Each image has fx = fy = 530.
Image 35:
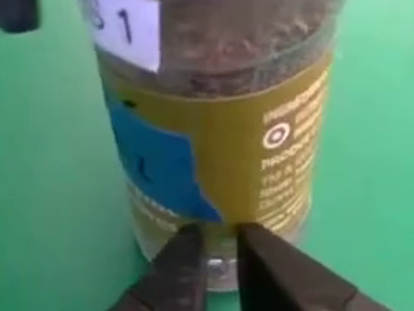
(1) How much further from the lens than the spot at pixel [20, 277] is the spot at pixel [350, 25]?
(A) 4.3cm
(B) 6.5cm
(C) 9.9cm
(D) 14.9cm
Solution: C
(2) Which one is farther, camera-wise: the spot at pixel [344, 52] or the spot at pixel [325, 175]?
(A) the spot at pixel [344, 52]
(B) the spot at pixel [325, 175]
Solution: A
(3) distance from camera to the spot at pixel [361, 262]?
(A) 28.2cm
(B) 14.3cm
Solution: B
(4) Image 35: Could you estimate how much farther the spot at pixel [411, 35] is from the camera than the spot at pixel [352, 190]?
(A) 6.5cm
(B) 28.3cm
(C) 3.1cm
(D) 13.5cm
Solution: A
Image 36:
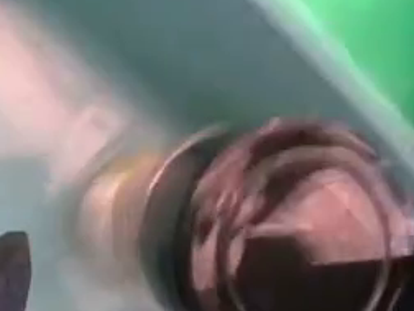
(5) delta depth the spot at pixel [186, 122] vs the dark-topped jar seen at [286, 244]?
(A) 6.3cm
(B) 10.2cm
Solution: B
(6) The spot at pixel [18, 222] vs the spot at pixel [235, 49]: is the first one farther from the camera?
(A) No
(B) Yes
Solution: A
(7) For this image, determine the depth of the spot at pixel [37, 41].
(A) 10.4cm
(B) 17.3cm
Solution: B
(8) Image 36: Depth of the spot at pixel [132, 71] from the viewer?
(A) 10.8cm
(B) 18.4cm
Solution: B
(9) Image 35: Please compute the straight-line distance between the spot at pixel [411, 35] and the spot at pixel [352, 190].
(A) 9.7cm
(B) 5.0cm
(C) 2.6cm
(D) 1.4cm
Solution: A
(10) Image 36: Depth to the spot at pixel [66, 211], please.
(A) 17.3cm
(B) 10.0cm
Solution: A
